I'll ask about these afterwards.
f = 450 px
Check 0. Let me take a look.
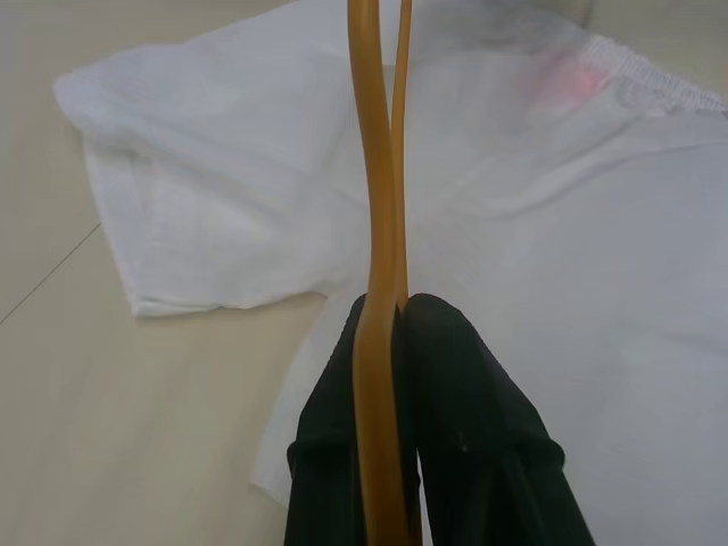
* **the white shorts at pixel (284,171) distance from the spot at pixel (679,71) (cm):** 31.2
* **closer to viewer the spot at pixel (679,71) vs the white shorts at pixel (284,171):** white shorts at pixel (284,171)
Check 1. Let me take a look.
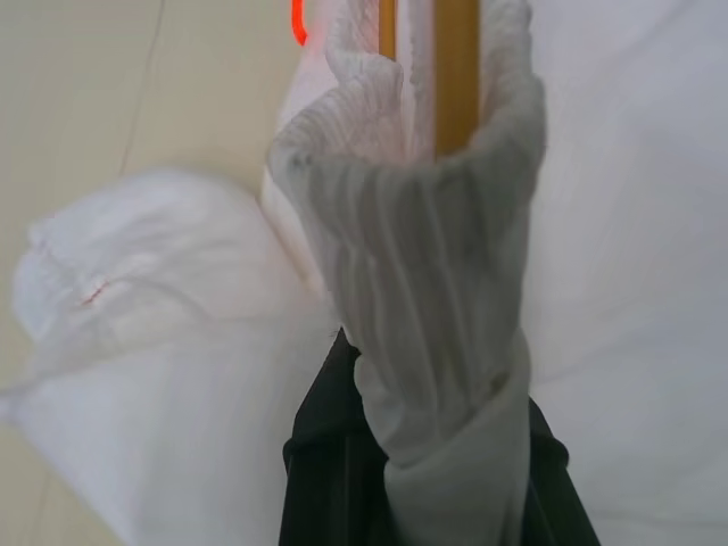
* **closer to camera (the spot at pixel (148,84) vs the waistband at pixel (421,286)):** waistband at pixel (421,286)
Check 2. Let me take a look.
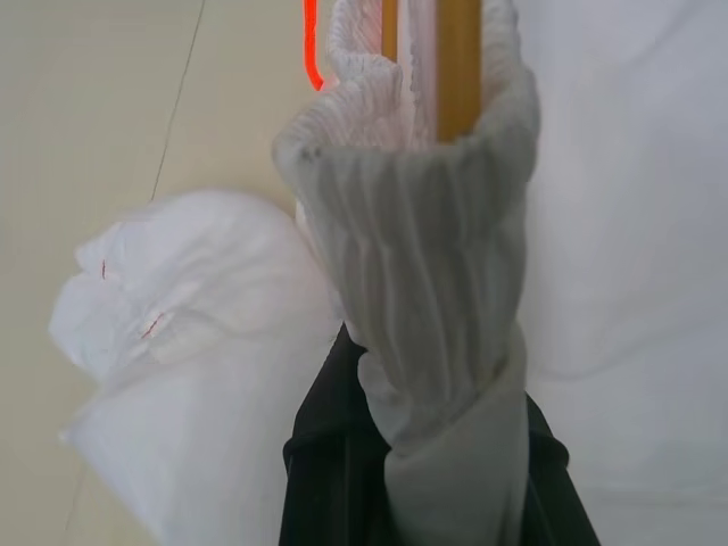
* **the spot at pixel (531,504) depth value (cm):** 5.8
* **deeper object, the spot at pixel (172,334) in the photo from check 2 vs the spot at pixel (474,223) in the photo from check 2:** spot at pixel (172,334) in the photo from check 2
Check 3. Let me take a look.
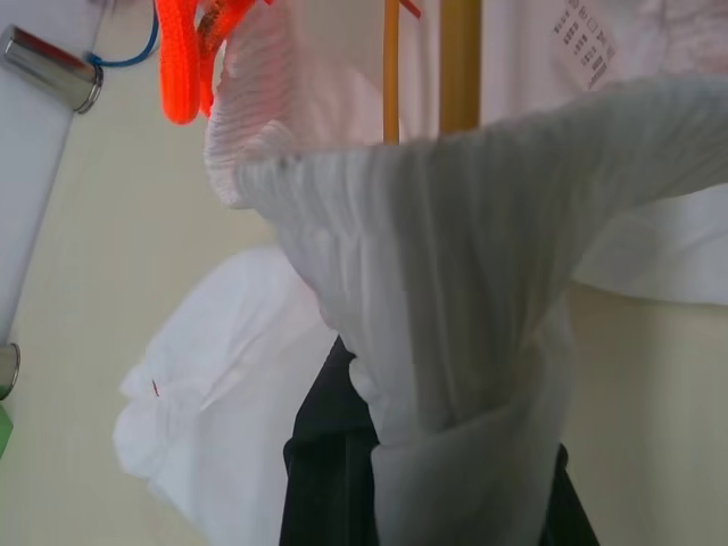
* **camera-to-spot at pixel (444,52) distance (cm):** 6.9
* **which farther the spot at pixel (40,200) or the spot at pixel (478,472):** spot at pixel (40,200)
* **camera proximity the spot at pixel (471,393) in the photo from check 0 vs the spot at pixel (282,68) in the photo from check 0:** spot at pixel (471,393) in the photo from check 0
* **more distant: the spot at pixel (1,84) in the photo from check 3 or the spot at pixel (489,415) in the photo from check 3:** spot at pixel (1,84) in the photo from check 3
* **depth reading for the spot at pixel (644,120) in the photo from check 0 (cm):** 28.6
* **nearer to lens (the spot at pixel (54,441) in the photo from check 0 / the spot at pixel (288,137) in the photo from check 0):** spot at pixel (54,441) in the photo from check 0
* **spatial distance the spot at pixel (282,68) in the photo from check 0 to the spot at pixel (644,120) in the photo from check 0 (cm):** 25.7
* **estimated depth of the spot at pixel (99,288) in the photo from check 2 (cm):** 22.9
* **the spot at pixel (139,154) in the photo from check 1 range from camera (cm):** 26.2
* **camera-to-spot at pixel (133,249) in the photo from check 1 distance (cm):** 20.5
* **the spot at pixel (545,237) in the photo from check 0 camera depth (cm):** 25.5
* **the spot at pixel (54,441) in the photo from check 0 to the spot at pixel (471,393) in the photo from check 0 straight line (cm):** 23.1
